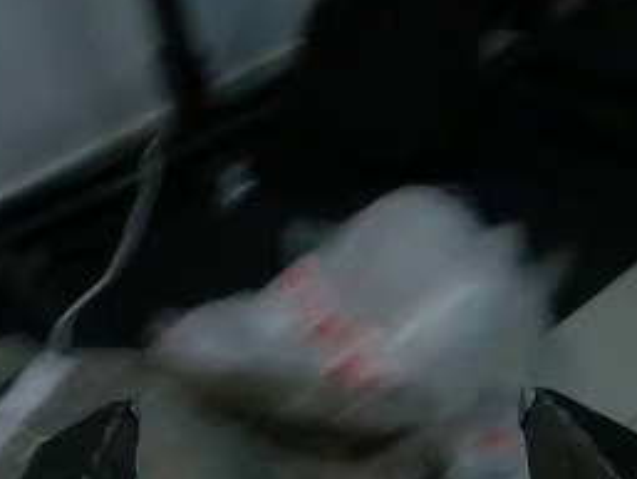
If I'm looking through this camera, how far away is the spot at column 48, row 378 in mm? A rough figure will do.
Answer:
756 mm
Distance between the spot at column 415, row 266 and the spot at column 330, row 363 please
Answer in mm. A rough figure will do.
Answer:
147 mm
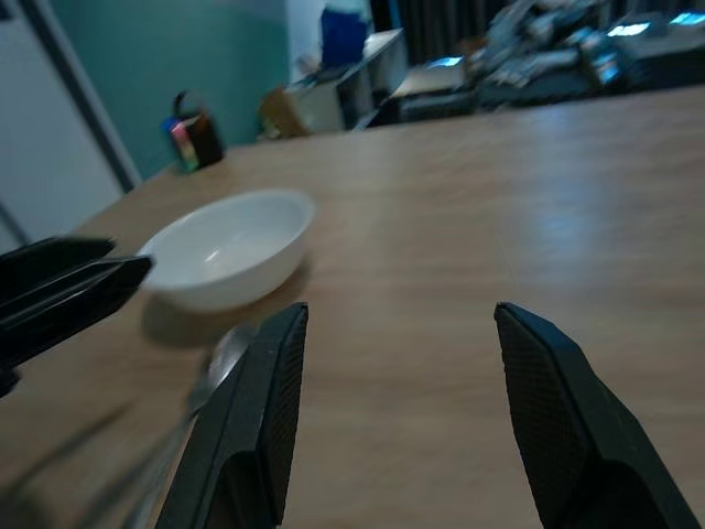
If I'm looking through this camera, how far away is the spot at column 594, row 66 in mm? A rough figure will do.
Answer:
1375 mm
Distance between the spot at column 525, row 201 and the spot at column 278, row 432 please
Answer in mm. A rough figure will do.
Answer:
380 mm
